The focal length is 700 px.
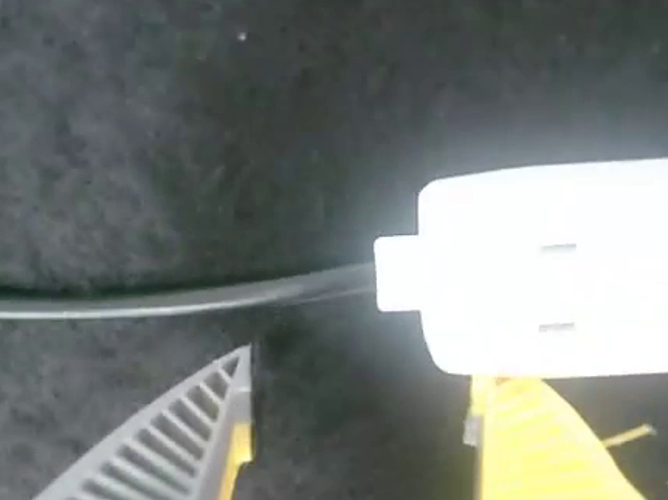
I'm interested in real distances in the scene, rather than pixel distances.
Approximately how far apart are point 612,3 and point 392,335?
0.07 metres

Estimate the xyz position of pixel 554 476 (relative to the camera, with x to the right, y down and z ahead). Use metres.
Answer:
(0.030, 0.031, 0.095)

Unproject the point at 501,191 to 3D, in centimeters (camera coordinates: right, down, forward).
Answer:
(2.3, -0.8, 9.7)

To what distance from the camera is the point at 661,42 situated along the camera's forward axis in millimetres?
118

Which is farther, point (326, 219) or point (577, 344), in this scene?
point (326, 219)

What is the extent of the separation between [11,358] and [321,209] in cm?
6.5

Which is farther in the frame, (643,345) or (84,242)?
(84,242)

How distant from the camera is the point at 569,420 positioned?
106 millimetres

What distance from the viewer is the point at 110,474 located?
93 mm

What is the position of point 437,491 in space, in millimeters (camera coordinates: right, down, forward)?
(21, 49, 141)

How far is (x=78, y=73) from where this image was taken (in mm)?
118

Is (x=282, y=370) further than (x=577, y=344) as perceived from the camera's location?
Yes

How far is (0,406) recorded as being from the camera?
134 mm

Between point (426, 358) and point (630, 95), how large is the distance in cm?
5.8

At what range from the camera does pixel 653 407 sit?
0.14 metres

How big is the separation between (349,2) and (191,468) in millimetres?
76

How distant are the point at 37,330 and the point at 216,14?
6.6 centimetres

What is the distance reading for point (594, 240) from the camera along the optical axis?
0.324ft

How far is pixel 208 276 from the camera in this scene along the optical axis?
128mm

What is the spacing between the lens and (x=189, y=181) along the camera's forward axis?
0.12m
